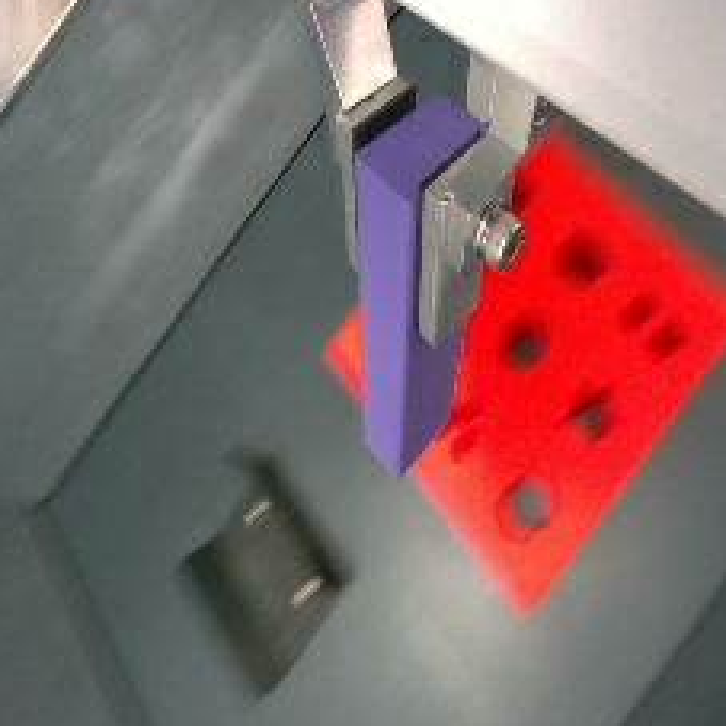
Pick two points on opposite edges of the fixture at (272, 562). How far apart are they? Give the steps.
Physical size ~ 11.4 cm
Edges: (207, 600), (318, 537)
Size in pixels = sqrt((318 - 207)**2 + (600 - 537)**2) = 128 px
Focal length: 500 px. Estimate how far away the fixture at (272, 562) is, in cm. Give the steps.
Distance from the camera = focal length * physical size / size in pixels = 500 * 11.4 / 128 = 44.5 cm
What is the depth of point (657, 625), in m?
0.38
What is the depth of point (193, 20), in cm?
48.5
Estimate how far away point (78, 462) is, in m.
0.55
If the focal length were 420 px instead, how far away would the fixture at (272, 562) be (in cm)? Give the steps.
Distance from the camera = focal length * physical size / size in pixels = 420 * 11.4 / 128 = 37.4 cm
